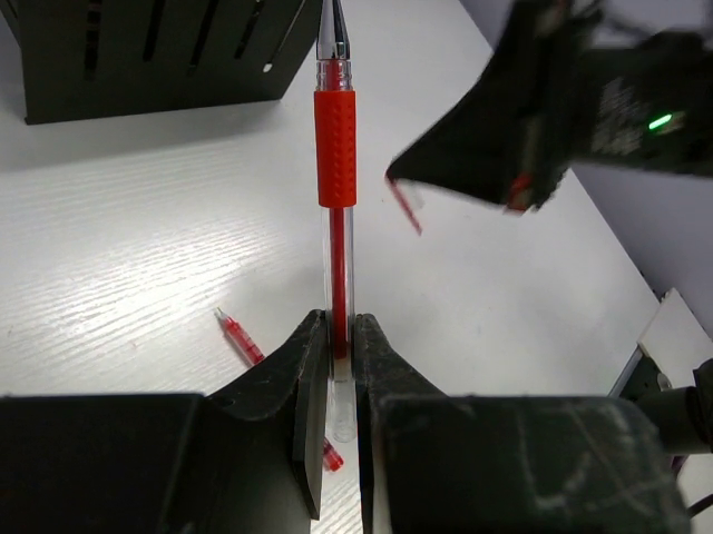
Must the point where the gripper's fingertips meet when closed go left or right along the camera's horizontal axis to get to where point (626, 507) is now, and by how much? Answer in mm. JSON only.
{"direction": "right", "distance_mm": 24}

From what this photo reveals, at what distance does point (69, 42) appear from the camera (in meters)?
0.22

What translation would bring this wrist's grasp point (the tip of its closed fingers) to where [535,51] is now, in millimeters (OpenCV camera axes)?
(84, -115, 43)

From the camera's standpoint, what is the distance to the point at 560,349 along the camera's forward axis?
1.461 ft

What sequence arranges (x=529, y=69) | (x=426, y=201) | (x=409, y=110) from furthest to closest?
(x=409, y=110) → (x=426, y=201) → (x=529, y=69)

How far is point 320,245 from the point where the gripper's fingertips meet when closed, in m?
0.19

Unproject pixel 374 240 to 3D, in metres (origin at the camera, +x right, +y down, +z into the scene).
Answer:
(0.013, -0.027, 0.367)

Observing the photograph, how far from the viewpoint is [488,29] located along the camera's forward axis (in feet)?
2.31

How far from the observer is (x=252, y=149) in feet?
1.11

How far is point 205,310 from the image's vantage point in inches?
10.53

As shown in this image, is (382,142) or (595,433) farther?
(382,142)

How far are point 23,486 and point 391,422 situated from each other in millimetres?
27

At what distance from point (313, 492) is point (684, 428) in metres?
0.46

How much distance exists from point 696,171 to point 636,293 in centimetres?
47.1

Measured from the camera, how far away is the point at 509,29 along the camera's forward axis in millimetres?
198

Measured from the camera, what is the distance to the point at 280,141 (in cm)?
35.5

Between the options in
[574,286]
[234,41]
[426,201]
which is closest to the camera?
[234,41]

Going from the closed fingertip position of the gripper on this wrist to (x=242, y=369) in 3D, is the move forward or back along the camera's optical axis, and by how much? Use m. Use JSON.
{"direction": "forward", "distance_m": 0.116}

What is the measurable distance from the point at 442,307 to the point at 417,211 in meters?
0.10

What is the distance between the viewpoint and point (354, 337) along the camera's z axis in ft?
0.39

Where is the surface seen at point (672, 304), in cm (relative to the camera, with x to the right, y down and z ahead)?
(45.2, 4.5, 62.3)

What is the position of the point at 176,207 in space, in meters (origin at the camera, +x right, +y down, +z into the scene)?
(-0.120, -0.043, 0.285)

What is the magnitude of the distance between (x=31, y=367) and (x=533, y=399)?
25.1 centimetres

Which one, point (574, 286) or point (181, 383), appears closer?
point (181, 383)

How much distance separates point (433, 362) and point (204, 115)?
10.24 inches

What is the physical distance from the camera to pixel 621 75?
0.19 m
